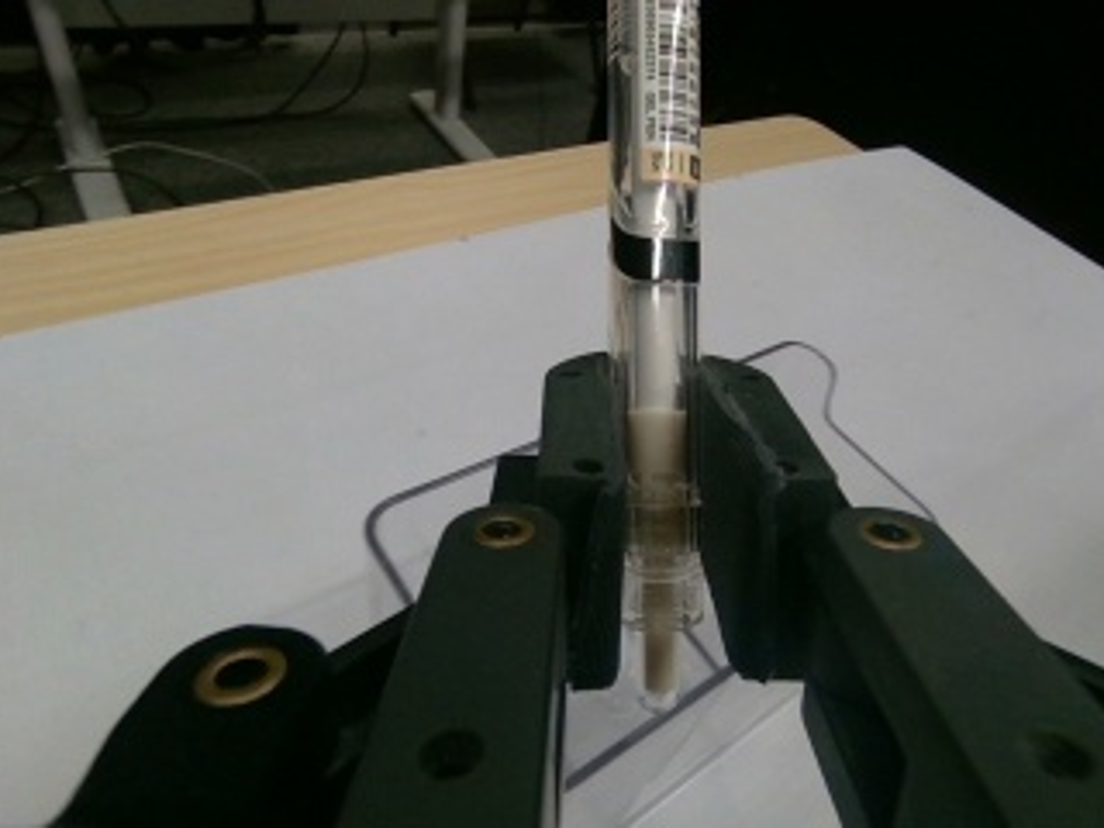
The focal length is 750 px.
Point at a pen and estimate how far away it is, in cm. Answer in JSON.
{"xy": [653, 63], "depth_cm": 10.0}
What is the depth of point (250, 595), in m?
0.229
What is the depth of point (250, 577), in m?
0.233
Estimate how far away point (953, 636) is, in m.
0.060
